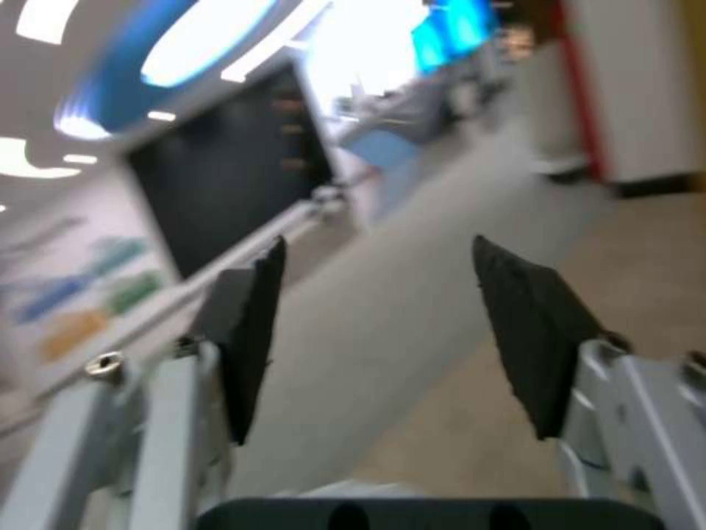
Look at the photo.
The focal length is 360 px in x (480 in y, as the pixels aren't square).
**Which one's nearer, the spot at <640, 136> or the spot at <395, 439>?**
The spot at <395, 439>.

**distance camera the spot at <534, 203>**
Around 167.7 cm.

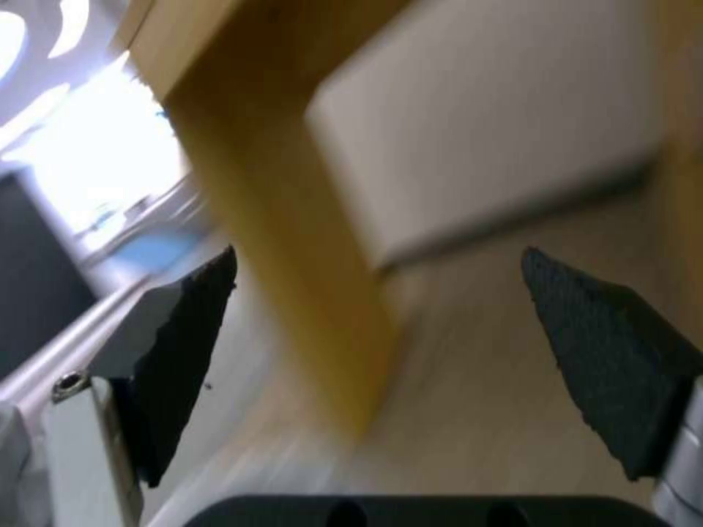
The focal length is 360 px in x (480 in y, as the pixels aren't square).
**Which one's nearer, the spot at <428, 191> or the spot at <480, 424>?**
The spot at <480, 424>.

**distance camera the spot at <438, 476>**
Around 68.9 cm.

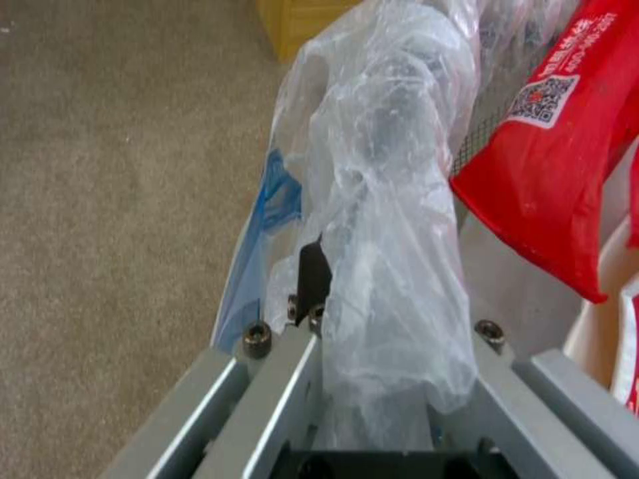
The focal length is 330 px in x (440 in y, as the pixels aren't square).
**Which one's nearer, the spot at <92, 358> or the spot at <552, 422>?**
The spot at <552, 422>.

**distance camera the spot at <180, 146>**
Around 53.9 cm.

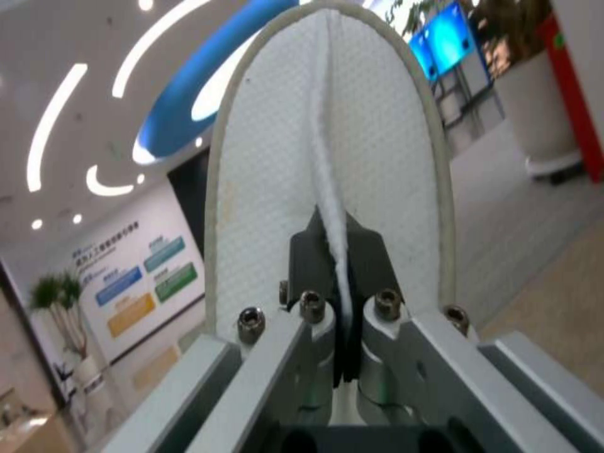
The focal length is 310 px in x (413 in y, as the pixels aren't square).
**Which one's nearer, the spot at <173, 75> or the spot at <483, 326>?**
The spot at <483, 326>.

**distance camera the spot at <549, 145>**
Around 145.1 cm.

